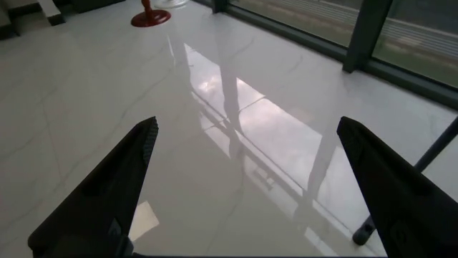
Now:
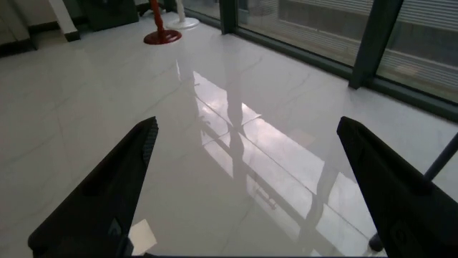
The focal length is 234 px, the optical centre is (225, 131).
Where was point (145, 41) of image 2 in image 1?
[133, 23]
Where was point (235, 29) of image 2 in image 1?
[227, 7]
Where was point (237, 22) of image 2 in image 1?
[229, 0]
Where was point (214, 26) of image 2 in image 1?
[204, 4]
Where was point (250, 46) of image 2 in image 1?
[242, 27]
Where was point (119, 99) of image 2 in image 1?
[108, 89]
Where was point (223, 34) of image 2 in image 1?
[214, 13]
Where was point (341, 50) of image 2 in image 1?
[337, 29]
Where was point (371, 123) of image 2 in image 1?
[363, 110]
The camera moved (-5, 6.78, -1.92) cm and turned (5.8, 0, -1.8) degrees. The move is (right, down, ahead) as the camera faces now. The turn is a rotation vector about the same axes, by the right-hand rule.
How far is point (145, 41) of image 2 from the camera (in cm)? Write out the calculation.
In image 1: (133, 23)
Lens distortion: small
Without the rotation = (133, 23) rotated by (-5.8, 0, 1.8) degrees = (140, 48)
Shift in y = 48 − 41 = 7 px, too small to triangulate
Estimated depth ≈ 222.4 cm
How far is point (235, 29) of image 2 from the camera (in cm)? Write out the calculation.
In image 1: (227, 7)
Lens distortion: small
Without the rotation = (227, 7) rotated by (-5.8, 0, 1.8) degrees = (230, 36)
Shift in y = 36 − 29 = 7 px, too small to triangulate
Estimated depth ≈ 219.6 cm
